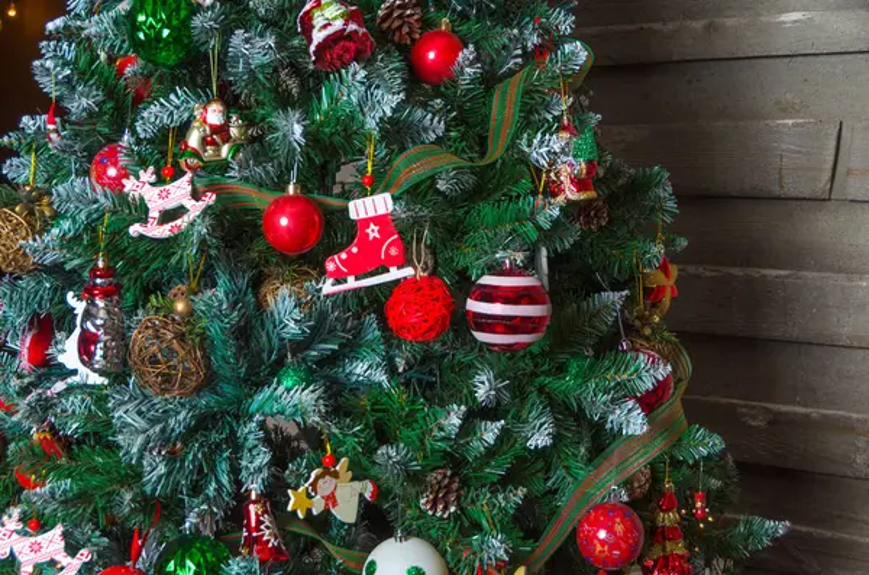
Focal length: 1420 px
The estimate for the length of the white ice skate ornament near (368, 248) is 0.10 m.
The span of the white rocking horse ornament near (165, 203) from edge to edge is 0.08 m.
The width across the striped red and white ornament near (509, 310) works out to 0.08 m.
